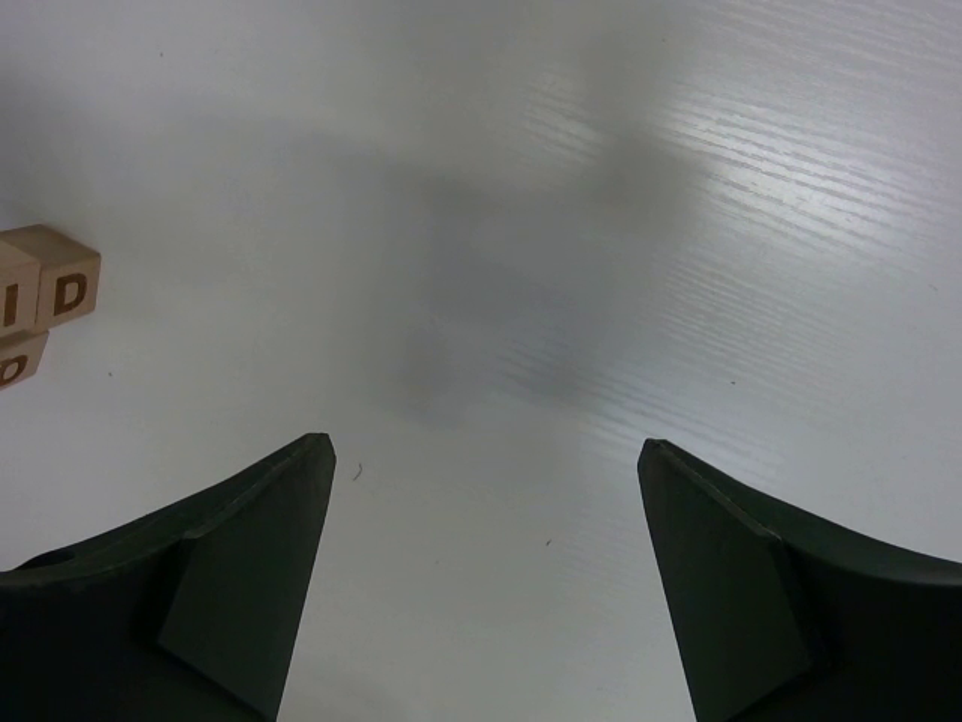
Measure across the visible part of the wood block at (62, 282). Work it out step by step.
Physical size ≈ 4.0 cm
Edges: (42, 226), (75, 318)
Size in the image = √((75 - 42)² + (318 - 226)²) = 98 px
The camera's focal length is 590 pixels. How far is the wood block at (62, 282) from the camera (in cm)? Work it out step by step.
Distance = focal length · physical size / size in the image = 590 · 4.0 / 98 = 24.1 cm
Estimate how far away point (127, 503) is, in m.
0.31
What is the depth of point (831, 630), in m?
0.07
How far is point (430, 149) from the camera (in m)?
0.21
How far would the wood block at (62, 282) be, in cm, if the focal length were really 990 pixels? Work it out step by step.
Distance = focal length · physical size / size in the image = 990 · 4.0 / 98 = 40.4 cm
